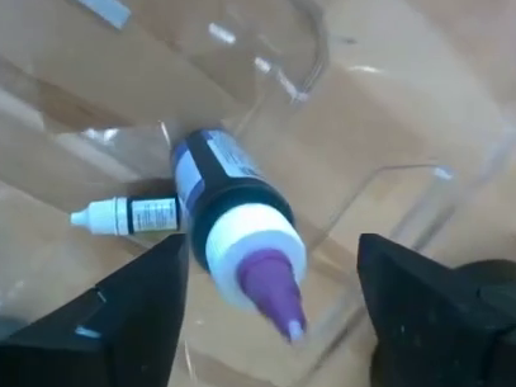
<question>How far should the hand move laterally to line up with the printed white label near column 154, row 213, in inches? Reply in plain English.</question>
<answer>Measured left/right from the fingertips, the printed white label near column 154, row 213 sits 2.0 inches left.</answer>
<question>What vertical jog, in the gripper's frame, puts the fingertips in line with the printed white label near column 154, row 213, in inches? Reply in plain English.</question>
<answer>The up/down move of the end effector in its own frame that lines it up with the printed white label near column 154, row 213 is 0.8 inches down.</answer>
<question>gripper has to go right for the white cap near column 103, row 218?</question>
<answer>Nope.</answer>
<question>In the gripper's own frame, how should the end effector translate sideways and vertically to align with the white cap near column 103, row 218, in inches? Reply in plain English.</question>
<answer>To center the white cap near column 103, row 218 on the tool axis, the gripper moves 2.9 inches left and 0.9 inches down.</answer>
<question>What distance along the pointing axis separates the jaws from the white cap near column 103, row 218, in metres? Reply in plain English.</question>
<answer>Ignoring sideways offset, the white cap near column 103, row 218 is ahead of the fingertips along the gripper's axis by 0.071 metres.</answer>
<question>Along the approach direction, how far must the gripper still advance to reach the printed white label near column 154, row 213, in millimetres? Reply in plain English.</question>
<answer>Counting only the direction the gripper points, the printed white label near column 154, row 213 is ahead of the jaw tips by 75 millimetres.</answer>
